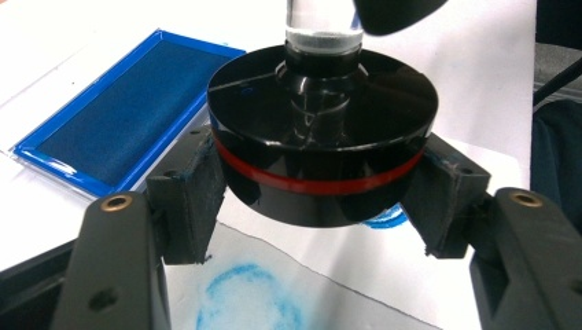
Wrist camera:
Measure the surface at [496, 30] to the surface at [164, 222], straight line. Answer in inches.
Approx. 11.1 in.
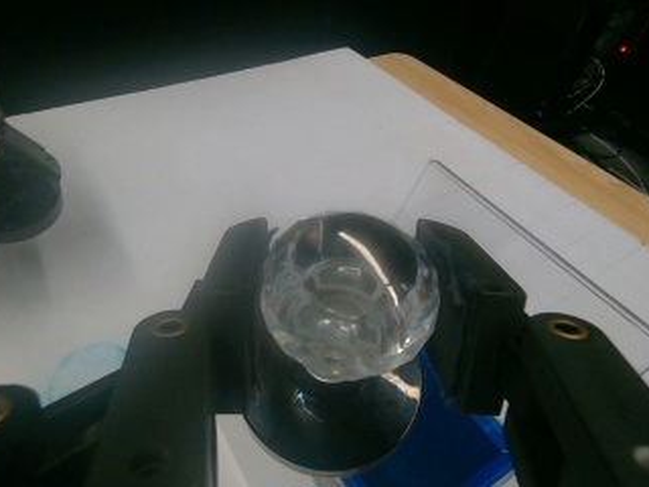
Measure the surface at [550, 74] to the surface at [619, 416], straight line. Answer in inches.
Approx. 64.5 in.
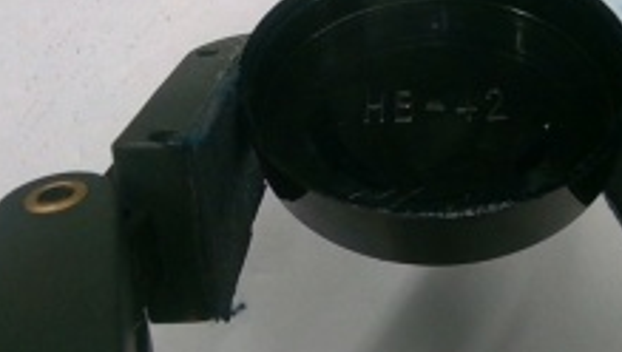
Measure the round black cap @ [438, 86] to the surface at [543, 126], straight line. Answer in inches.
Approx. 0.7 in.
